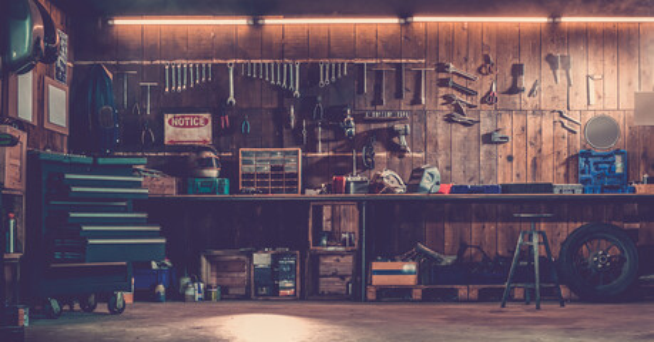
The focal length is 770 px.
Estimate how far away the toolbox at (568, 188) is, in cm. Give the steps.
Edge pixels: (552, 189), (583, 189)
Real span ~ 27.2 cm
Apparent span = 583 - 552 = 31 px
Distance = focal length * real span / apparent span = 770 * 27.2 / 31 = 675.6 cm
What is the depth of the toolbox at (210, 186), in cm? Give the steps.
Edge pixels: (186, 186), (229, 186)
Real span ~ 39.4 cm
Apparent span = 229 - 186 = 43 px
Distance = focal length * real span / apparent span = 770 * 39.4 / 43 = 705.5 cm
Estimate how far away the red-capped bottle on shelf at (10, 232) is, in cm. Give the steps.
Edge pixels: (11, 212), (10, 253)
Real span ~ 28.8 cm
Apparent span = sqrt((11 - 10)**2 + (253 - 212)**2) = 41 px
Distance = focal length * real span / apparent span = 770 * 28.8 / 41 = 540.9 cm
